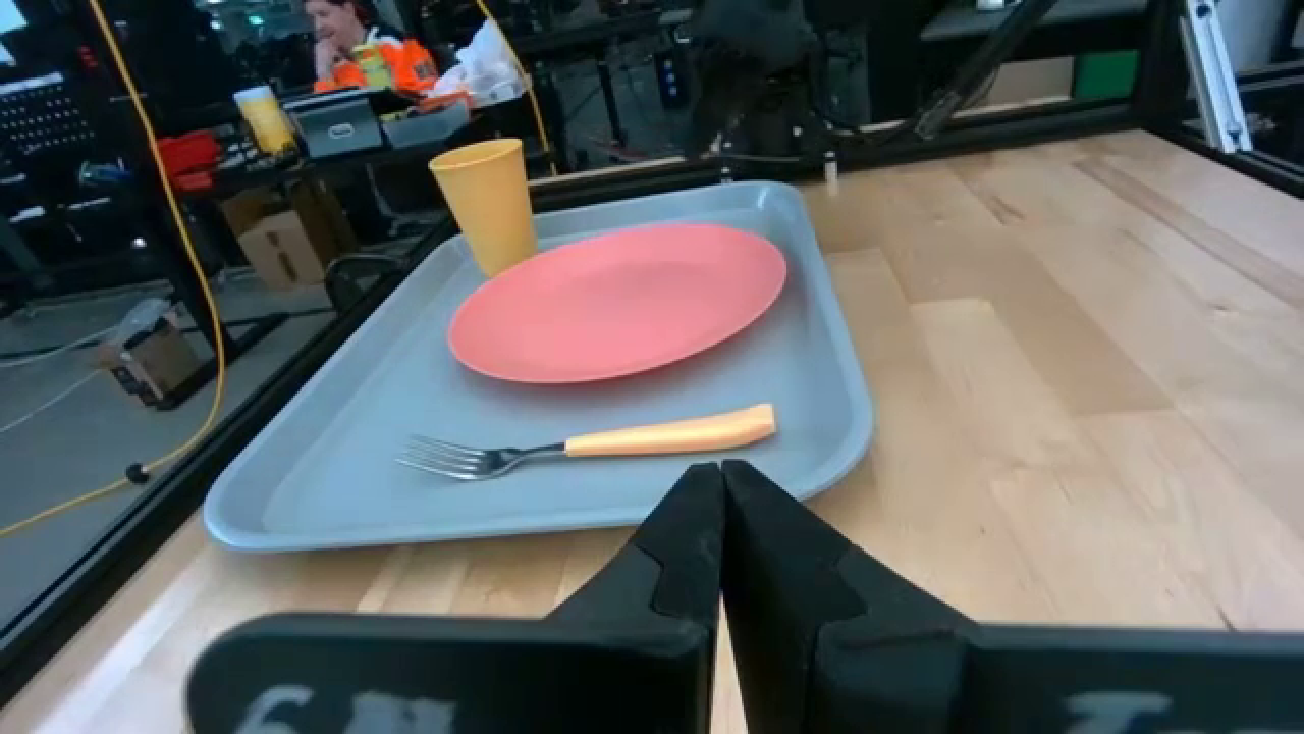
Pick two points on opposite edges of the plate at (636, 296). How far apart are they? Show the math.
Actual size ≈ 23.6 cm
Edge pixels: (449, 337), (785, 270)
Size in pixels = √((785 - 449)² + (337 - 270)²) = 343 px
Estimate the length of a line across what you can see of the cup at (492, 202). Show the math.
Actual size ≈ 6.6 cm
Edge pixels: (457, 220), (527, 186)
Size in pixels = √((527 - 457)² + (220 - 186)²) = 78 px
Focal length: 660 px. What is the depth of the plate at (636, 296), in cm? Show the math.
Distance from the camera = focal length · actual size / size in pixels = 660 · 23.6 / 343 = 45.4 cm
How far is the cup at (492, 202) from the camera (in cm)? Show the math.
Distance from the camera = focal length · actual size / size in pixels = 660 · 6.6 / 78 = 55.8 cm
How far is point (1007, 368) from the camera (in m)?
0.351
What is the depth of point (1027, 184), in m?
0.563
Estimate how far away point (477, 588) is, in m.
0.289
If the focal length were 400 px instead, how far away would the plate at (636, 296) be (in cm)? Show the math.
Distance from the camera = focal length · actual size / size in pixels = 400 · 23.6 / 343 = 27.5 cm
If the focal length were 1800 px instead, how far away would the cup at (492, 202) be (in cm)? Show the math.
Distance from the camera = focal length · actual size / size in pixels = 1800 · 6.6 / 78 = 152.3 cm
